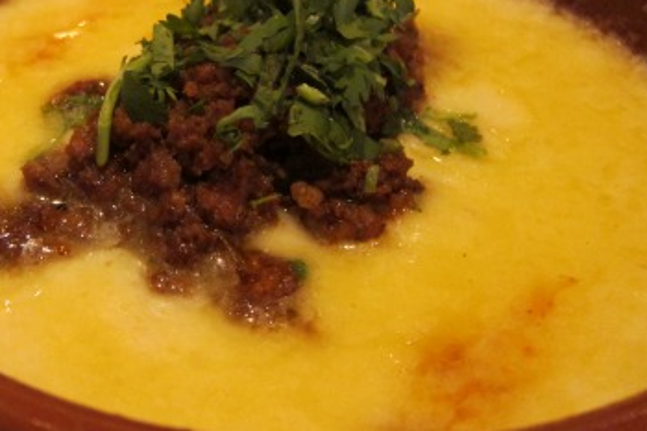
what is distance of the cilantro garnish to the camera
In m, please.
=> Around 0.251 m.
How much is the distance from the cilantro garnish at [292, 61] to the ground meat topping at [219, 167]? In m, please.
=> Around 0.020 m.
